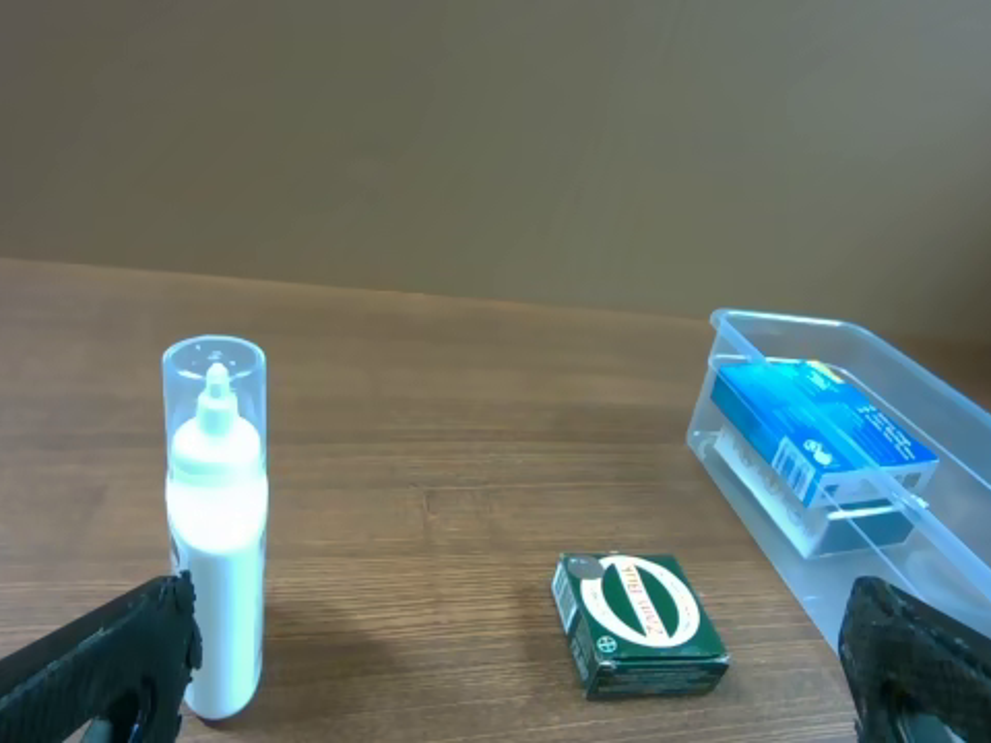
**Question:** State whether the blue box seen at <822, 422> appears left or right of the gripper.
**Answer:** right

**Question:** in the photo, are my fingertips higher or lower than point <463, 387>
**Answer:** lower

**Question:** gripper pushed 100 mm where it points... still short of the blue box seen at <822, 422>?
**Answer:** yes

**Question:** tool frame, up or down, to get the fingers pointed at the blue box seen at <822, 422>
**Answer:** down

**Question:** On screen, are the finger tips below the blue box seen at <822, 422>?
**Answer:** yes

